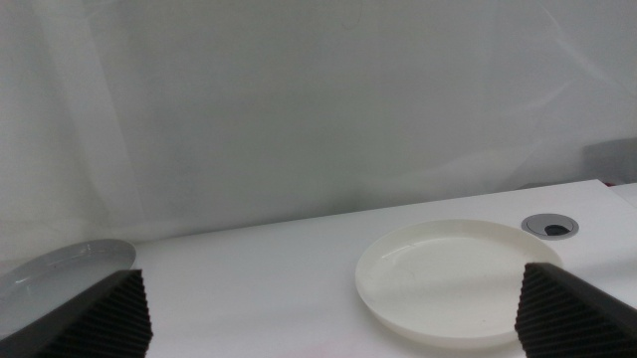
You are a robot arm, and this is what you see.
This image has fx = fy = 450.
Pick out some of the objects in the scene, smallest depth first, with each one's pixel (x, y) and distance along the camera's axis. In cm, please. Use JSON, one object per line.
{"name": "white plate", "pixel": [450, 283], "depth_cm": 42.6}
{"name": "white plate", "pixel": [30, 291], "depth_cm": 55.4}

